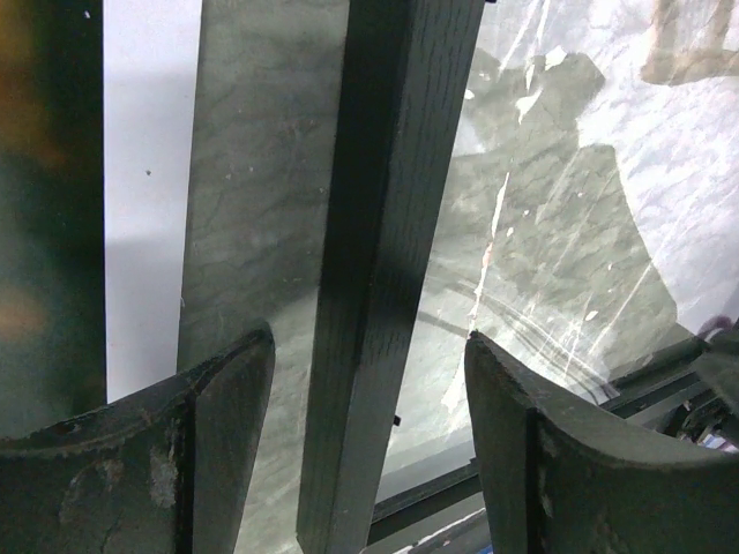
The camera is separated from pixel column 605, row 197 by 20.5 cm.
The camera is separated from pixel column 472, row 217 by 17.1 cm.
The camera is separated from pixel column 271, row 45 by 11.1 cm.
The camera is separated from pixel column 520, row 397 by 9.2 cm.
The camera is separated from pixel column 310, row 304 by 15.5 cm.
